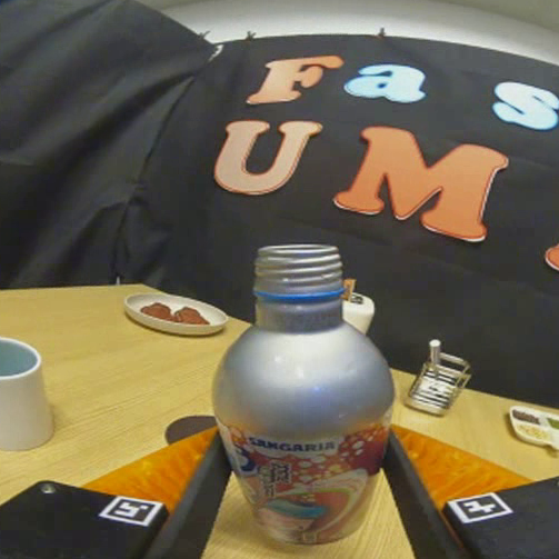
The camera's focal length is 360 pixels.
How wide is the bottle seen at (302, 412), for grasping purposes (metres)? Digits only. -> 0.060
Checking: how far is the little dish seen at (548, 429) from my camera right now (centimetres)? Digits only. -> 51.8
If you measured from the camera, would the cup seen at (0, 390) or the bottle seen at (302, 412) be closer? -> bottle
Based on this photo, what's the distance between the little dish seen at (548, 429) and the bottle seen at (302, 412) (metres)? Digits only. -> 0.663
